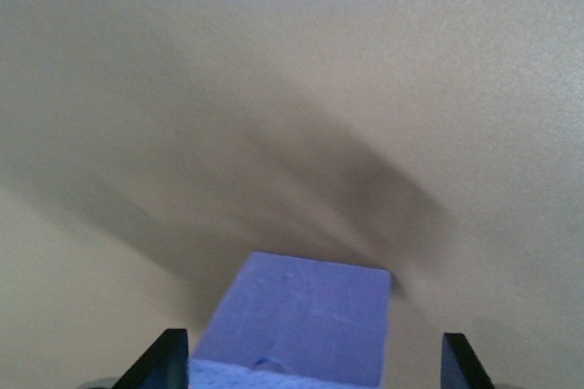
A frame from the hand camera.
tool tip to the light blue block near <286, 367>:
1.4 in
